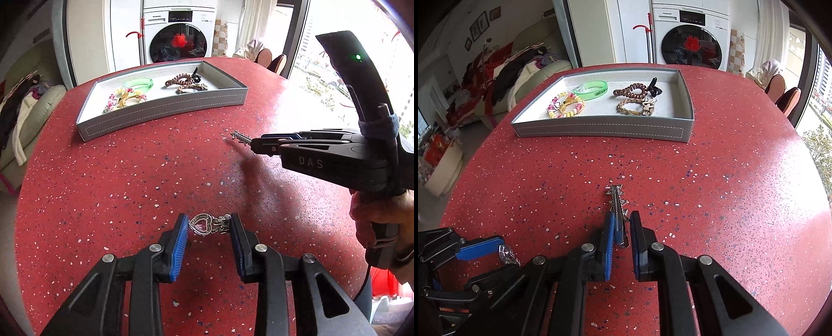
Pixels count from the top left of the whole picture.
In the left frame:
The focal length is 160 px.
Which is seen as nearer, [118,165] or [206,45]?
[118,165]

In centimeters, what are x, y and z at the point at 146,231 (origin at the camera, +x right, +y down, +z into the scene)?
(-5.6, 5.0, 13.1)

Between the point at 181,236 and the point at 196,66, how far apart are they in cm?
42.9

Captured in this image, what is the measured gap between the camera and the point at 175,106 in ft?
0.731

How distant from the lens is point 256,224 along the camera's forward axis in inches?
5.70

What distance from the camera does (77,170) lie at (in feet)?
0.528

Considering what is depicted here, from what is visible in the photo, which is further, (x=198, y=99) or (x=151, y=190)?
(x=198, y=99)

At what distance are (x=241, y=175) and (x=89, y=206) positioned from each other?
0.571ft

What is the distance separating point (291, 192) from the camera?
17.0cm

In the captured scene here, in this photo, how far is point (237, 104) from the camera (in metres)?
0.270

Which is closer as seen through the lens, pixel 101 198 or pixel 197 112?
pixel 101 198

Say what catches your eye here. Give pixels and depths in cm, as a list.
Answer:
- red table [116,181]: 15.9 cm
- silver heart-shaped brooch [208,227]: 12.3 cm

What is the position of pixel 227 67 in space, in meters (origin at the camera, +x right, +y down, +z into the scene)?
(0.061, -0.357, 0.435)

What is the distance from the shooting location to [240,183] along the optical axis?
171 millimetres

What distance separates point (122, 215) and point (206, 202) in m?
0.085

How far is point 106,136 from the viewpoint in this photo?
20.1 cm

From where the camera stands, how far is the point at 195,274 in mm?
114

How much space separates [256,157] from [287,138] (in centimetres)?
6.2
